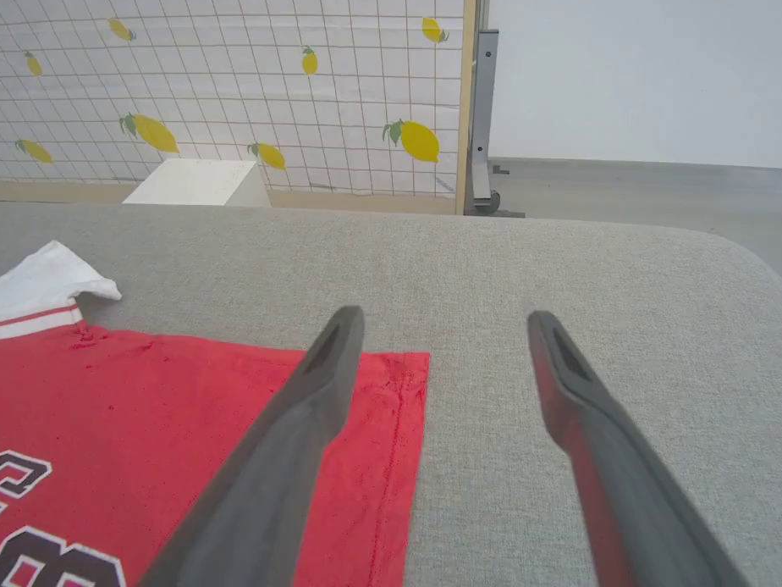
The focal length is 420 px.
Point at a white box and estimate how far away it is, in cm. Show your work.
Pixel: (192, 183)
Endpoints: (144, 180), (263, 183)
Apparent span = √((263 − 144)² + (183 − 180)²) = 119 px
Actual span ≈ 25.3 cm
Distance from the camera = focal length × actual span ÷ apparent span = 420 × 25.3 ÷ 119 = 89.3 cm
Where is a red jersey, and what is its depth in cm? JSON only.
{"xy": [140, 384], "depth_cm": 28.3}
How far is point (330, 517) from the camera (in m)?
0.228
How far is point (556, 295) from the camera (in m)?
0.354
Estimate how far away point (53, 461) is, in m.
0.247
